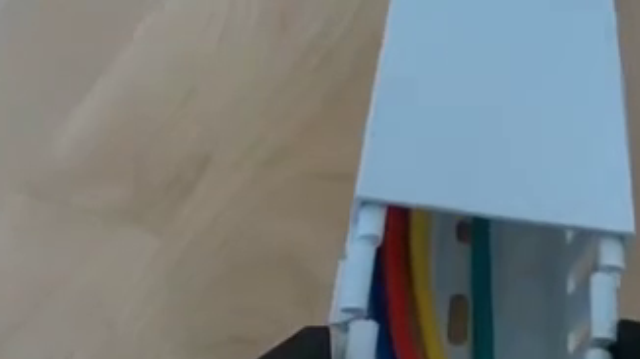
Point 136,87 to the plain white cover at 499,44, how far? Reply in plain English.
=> The actual distance between point 136,87 and the plain white cover at 499,44 is close to 99 millimeters.
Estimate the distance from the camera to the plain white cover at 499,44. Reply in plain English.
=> Relative to the camera, the plain white cover at 499,44 sits at a depth of 122 millimeters.
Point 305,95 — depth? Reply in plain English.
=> Point 305,95 lies at roughly 175 millimeters from the camera.
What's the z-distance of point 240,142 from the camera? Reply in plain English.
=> The distance between the camera and point 240,142 comes out to 166 millimeters.
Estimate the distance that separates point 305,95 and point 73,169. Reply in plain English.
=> The distance separating point 305,95 and point 73,169 is roughly 59 millimeters.
